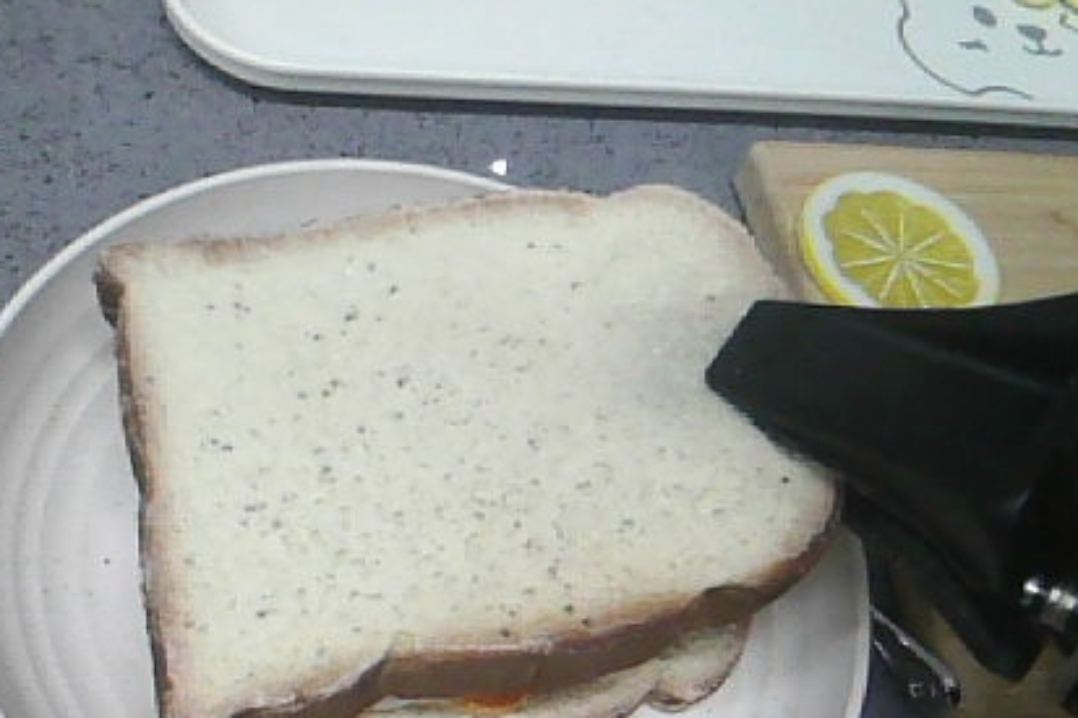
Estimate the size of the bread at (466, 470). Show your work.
Actual size ≈ 11.9 cm
Opposite edges: (143, 516), (755, 430)
Size in the image = √((755 − 143)² + (516 − 430)²) = 618 px
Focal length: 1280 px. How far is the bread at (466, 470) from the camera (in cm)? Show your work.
Distance from the camera = focal length × actual size / size in the image = 1280 × 11.9 / 618 = 24.6 cm
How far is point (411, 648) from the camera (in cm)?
22.9
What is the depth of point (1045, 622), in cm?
21.8
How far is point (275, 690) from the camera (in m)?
0.223
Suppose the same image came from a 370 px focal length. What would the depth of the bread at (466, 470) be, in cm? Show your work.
Distance from the camera = focal length × actual size / size in the image = 370 × 11.9 / 618 = 7.1 cm
